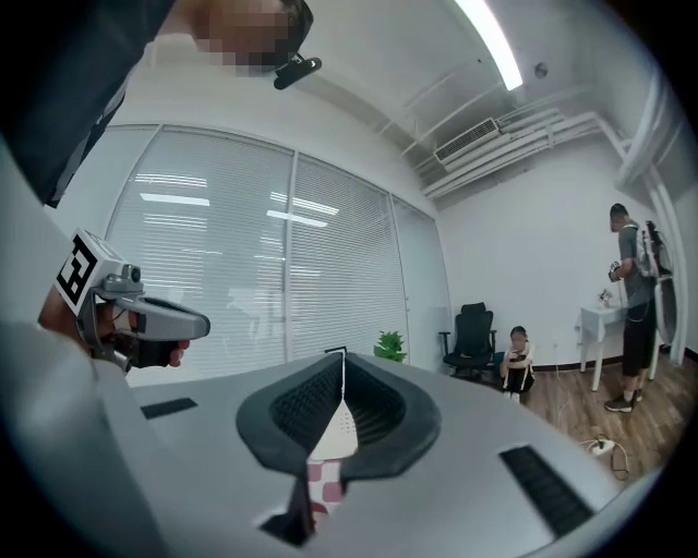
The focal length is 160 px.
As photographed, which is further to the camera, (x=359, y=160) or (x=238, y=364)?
(x=359, y=160)

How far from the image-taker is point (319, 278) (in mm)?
1051

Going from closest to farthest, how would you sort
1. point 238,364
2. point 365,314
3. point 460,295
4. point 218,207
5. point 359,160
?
point 238,364 → point 218,207 → point 365,314 → point 359,160 → point 460,295

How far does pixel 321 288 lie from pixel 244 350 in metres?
0.57

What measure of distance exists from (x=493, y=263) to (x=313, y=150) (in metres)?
2.52

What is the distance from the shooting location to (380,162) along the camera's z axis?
5.838ft

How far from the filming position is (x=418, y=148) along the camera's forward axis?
2173 mm

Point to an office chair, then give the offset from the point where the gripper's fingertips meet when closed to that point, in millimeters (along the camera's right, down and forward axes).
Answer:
(472, 331), offset (1640, 683, 1647)

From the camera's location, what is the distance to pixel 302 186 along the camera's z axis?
1.11m

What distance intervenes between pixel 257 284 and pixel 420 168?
2.86 meters

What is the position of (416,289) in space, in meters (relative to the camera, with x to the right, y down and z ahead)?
(0.736, 0.153, 1.649)

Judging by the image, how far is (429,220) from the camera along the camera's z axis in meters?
2.22

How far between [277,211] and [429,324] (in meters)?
1.82

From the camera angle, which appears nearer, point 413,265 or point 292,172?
point 292,172

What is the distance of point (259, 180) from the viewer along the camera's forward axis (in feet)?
3.05

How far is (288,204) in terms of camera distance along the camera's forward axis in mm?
1021

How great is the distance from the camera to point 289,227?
3.265ft

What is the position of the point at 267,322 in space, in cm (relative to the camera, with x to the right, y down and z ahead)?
(-42.4, 25.6, 82.6)

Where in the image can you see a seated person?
[516, 359]
